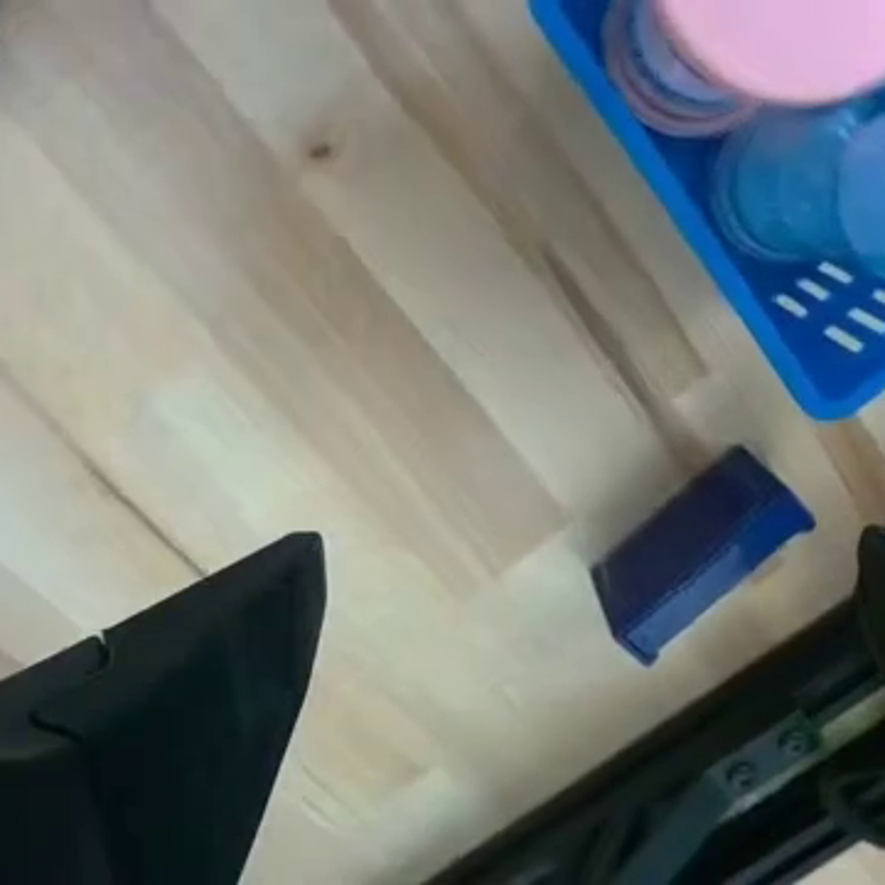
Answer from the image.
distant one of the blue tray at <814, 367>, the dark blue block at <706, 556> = dark blue block
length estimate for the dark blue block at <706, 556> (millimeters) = 63
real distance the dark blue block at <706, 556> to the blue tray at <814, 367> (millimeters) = 62
